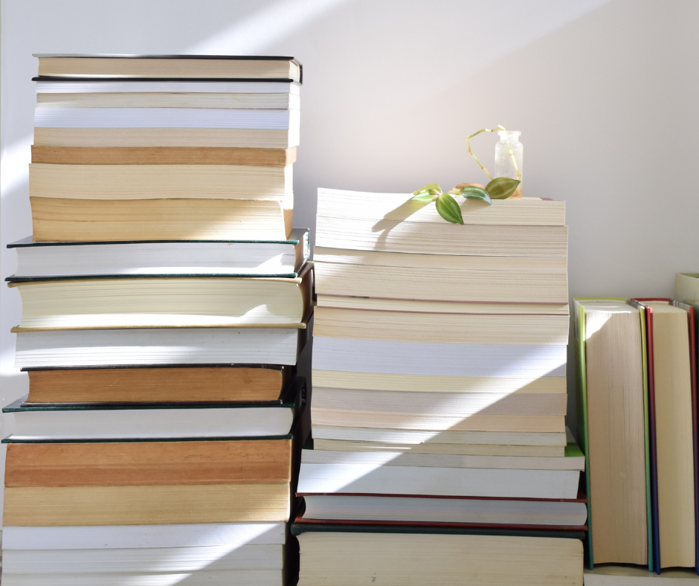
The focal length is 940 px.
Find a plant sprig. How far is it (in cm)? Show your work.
Location: (465, 192)
Edges: (413, 198), (518, 184)
Apparent span = sqrt((518 - 413)^2 + (198 - 184)^2) = 106 px
Physical span ≈ 8.0 cm
Distance from the camera = focal length * physical span / apparent span = 940 * 8.0 / 106 = 70.9 cm
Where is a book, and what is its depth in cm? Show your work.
Location: (163, 303)
Edges: (23, 305), (311, 298)
Apparent span = sqrt((311 - 23)^2 + (305 - 298)^2) = 288 px
Physical span ≈ 21.6 cm
Distance from the camera = focal length * physical span / apparent span = 940 * 21.6 / 288 = 70.5 cm
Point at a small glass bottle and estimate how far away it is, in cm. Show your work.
Location: (507, 154)
Edges: (509, 130), (509, 177)
Apparent span = 177 - 130 = 47 px
Physical span ≈ 3.8 cm
Distance from the camera = focal length * physical span / apparent span = 940 * 3.8 / 47 = 76.0 cm
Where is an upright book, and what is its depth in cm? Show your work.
Location: (613, 429)
Edges: (607, 300), (622, 563)
Apparent span = sqrt((622 - 607)^2 + (563 - 300)^2) = 263 px
Physical span ≈ 20.8 cm
Distance from the camera = focal length * physical span / apparent span = 940 * 20.8 / 263 = 74.3 cm
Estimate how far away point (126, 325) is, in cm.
70.1
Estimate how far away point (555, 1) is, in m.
0.80
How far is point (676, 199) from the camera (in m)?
0.81
